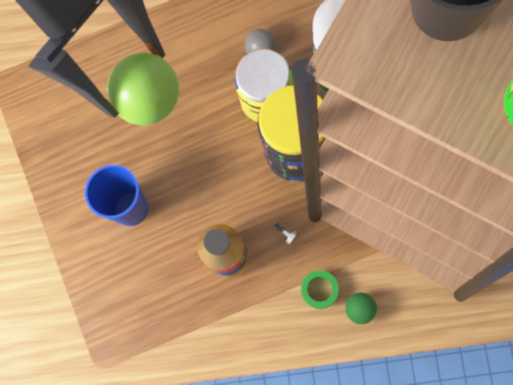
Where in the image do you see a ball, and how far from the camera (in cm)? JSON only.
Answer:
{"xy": [361, 308], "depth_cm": 106.5}

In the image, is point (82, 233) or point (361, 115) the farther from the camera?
point (82, 233)

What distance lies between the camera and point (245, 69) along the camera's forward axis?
1.077 m

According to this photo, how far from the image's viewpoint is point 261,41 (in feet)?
3.765

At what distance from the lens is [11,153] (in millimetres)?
1188

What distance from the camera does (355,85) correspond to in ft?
1.987

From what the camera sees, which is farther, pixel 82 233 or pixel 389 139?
pixel 82 233

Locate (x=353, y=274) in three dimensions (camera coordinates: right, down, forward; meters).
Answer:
(0.126, 0.106, 1.115)

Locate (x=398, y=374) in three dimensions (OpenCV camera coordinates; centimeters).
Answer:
(32.1, 41.0, 195.3)

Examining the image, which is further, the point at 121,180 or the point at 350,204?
the point at 121,180

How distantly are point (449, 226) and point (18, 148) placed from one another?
2.057ft

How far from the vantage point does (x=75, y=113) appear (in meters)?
1.191

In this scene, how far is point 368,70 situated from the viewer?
0.607 metres

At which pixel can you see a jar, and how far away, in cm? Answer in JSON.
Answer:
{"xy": [260, 79], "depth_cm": 107.3}

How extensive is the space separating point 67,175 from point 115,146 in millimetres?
75

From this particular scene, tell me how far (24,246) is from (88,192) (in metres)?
0.164

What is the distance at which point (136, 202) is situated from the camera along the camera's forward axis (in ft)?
3.444

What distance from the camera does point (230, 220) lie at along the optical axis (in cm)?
114.1

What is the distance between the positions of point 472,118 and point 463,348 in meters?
1.454
